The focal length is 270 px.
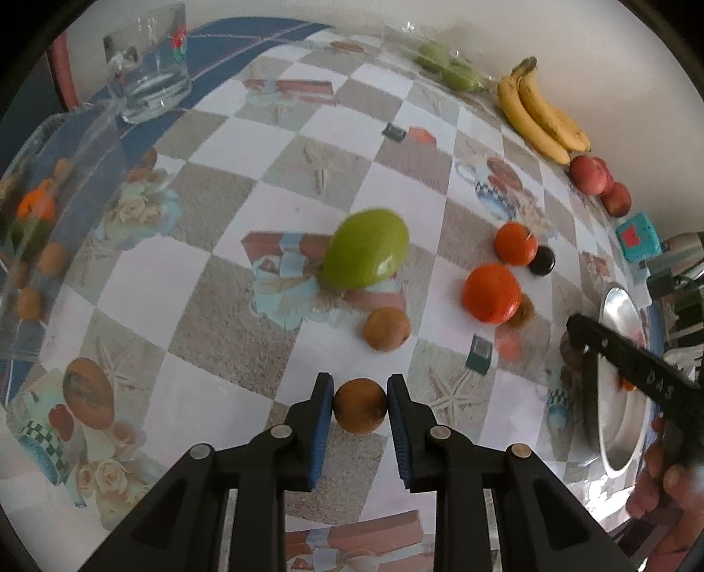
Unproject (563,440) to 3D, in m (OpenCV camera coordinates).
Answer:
(0.193, 0.122, 0.175)

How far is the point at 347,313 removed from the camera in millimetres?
155

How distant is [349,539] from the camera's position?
0.116 meters

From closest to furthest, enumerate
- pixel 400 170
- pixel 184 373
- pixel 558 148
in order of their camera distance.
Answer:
pixel 184 373, pixel 400 170, pixel 558 148

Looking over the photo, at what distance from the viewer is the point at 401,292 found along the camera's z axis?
0.167m

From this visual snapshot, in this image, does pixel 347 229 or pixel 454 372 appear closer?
pixel 347 229

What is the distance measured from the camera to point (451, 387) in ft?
0.523

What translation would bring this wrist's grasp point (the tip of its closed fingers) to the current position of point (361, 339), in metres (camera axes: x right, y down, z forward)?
(0.003, -0.018, 0.022)

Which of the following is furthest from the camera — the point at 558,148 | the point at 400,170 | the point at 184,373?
the point at 558,148

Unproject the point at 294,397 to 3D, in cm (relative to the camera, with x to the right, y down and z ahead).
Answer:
(-3.3, 4.7, 13.5)

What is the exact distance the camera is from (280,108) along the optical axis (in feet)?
0.613

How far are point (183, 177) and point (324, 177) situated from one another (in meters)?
0.105

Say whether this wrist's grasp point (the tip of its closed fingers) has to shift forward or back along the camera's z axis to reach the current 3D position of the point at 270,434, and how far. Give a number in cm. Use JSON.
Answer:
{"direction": "back", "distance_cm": 5.8}

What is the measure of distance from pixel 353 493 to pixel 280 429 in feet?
0.289

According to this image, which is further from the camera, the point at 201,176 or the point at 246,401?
the point at 201,176

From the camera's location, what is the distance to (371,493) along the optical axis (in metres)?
0.130

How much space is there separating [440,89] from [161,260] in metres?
0.385

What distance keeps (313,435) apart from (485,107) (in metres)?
0.467

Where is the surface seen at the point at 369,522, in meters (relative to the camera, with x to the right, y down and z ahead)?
(0.008, 0.126, 0.124)

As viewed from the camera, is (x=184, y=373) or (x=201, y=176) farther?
(x=201, y=176)

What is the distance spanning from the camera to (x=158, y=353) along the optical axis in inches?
4.73

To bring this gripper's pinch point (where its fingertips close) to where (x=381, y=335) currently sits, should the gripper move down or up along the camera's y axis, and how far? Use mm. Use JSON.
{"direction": "up", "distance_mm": 22}

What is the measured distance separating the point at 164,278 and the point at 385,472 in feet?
0.568

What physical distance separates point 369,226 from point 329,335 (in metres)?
0.063

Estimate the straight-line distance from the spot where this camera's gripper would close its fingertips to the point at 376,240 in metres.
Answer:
0.070

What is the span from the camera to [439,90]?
10.30 inches

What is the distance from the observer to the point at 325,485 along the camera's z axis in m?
0.125
